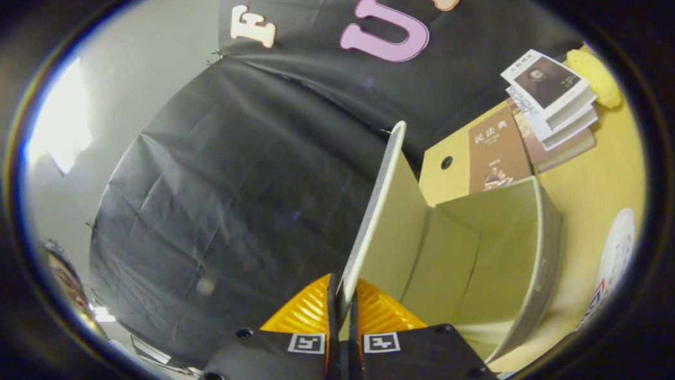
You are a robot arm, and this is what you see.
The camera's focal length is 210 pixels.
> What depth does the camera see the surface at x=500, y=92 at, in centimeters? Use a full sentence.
The camera is separated from the surface at x=500, y=92 by 53.6cm.
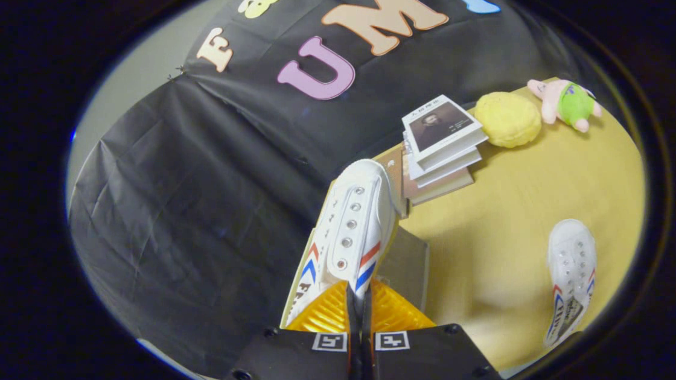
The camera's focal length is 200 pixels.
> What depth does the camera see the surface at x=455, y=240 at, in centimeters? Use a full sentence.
The camera is separated from the surface at x=455, y=240 by 32.6cm.
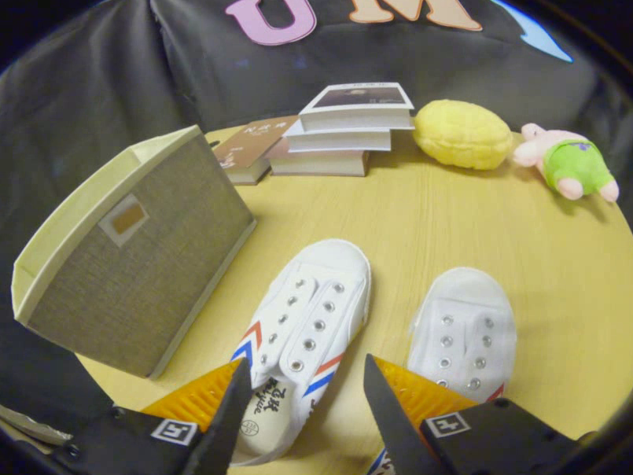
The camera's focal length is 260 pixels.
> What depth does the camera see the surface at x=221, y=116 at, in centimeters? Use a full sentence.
The camera is separated from the surface at x=221, y=116 by 87.6cm.
